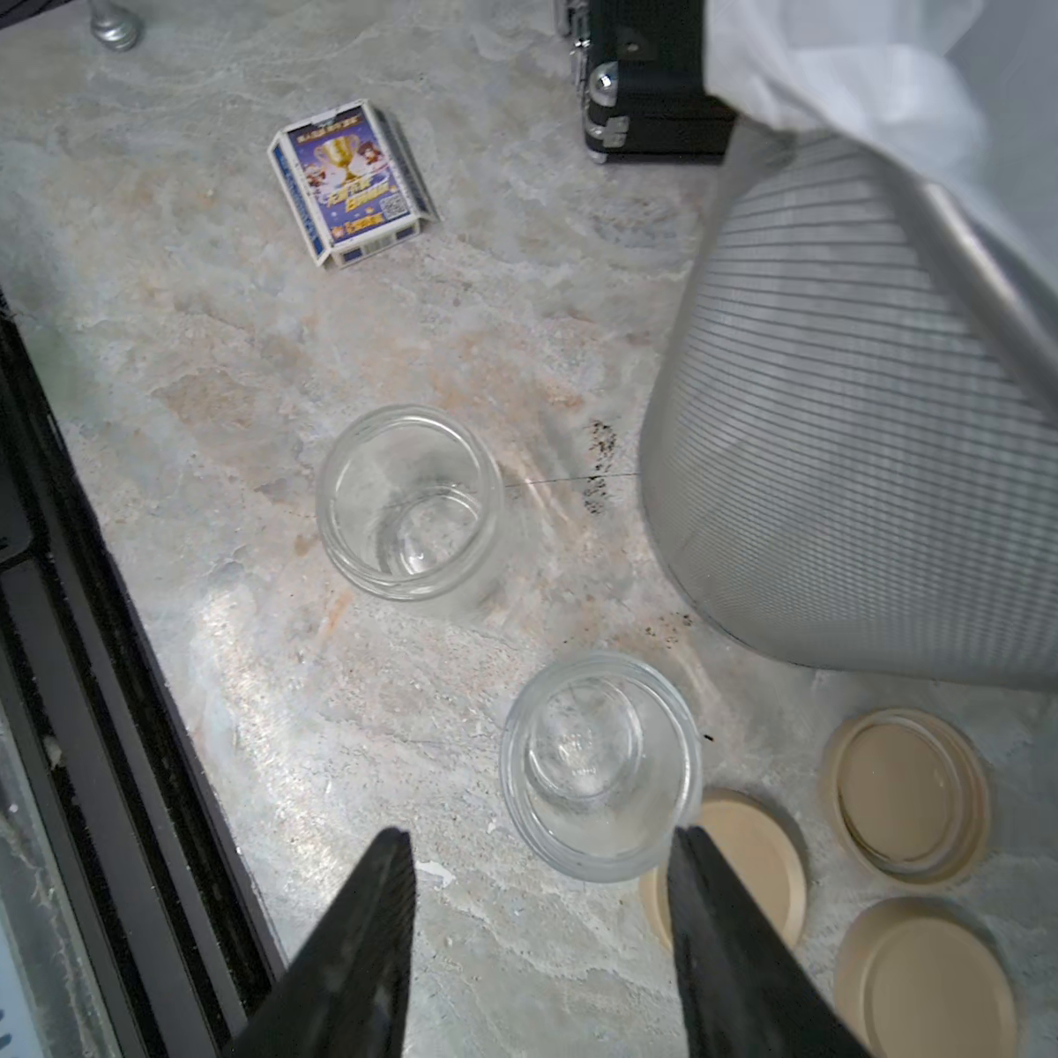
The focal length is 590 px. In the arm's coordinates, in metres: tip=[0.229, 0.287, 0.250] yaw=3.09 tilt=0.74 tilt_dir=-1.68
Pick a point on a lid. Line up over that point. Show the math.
Lid: at (921, 997)
Going straight down, the gripper lands at: (513, 749)
Error right in the image ≈ 0.209 m
Error up in the image ≈ -0.108 m
Image right, in the arm's axes = (cos(yaw), sin(yaw)) = (cos(3.09), sin(3.09)) = (-0.999, 0.052)
Image up, in the arm's axes = (-sin(yaw), cos(yaw)) = (-0.052, -0.999)
Move = error right * image right + error up * image up = 0.209 * (-0.999, 0.052) + (-0.108) * (-0.052, -0.999) = (-0.203, 0.119) m
Target = tip + move = (0.229, 0.287) + (-0.203, 0.119) = (0.026, 0.406) m
Distance to move = sqrt((-0.203)^2 + 0.119^2) = 0.235 m
Lined up before moving (within 0.02 m)? 0.235 >= 0.02, so no
